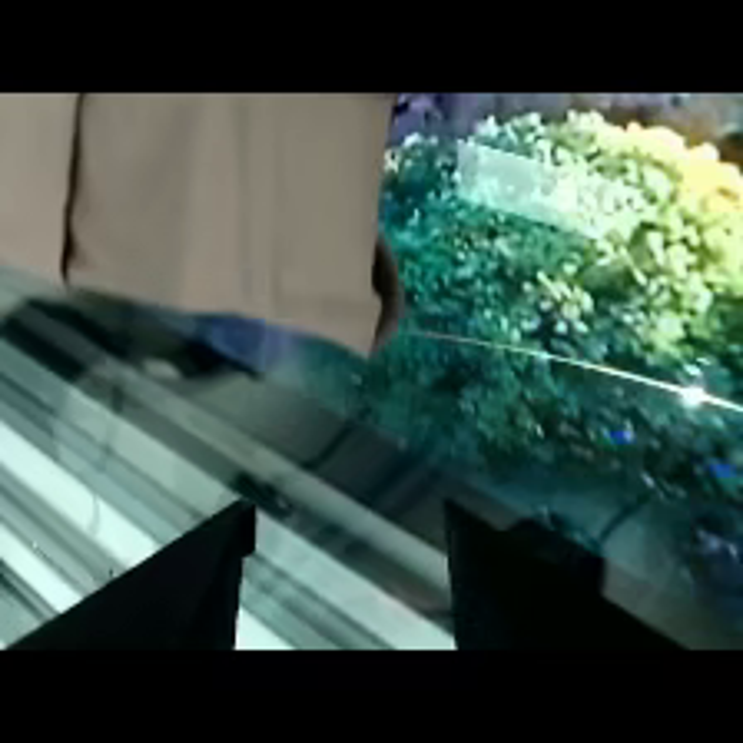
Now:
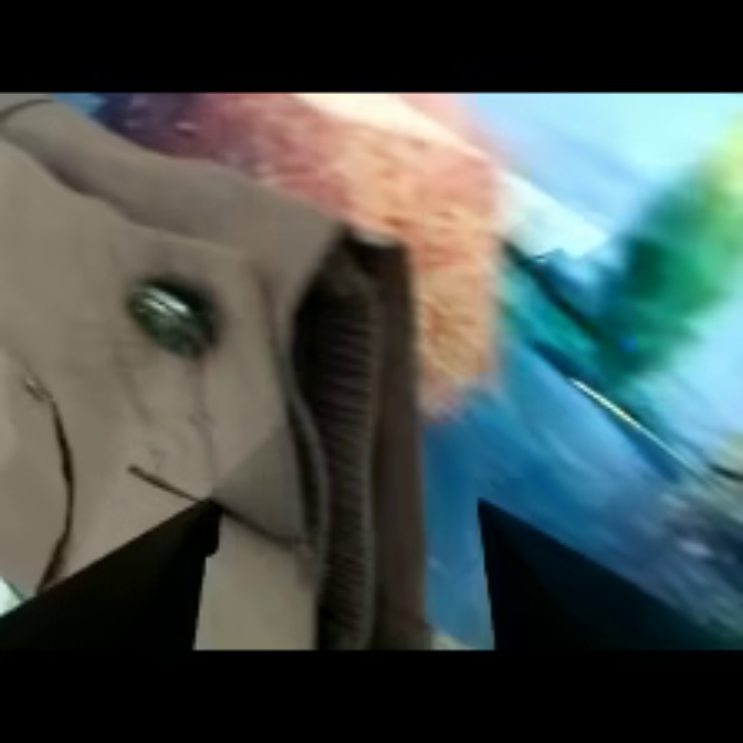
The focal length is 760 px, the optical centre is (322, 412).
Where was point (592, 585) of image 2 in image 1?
on the gripper
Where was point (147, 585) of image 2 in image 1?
on the gripper
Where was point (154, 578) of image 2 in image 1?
on the gripper
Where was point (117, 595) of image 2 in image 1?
on the gripper
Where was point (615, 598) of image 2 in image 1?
on the gripper
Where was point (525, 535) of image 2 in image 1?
on the gripper
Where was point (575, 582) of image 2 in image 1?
on the gripper
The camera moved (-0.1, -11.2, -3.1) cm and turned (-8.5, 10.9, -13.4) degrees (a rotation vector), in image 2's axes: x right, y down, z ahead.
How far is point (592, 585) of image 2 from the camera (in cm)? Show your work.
Match in image 1: it moves with the camera, so can't triangulate
Estimated depth: about 14.7 cm
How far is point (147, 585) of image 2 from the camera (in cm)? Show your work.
Match in image 1: it moves with the camera, so can't triangulate
Estimated depth: about 14.9 cm
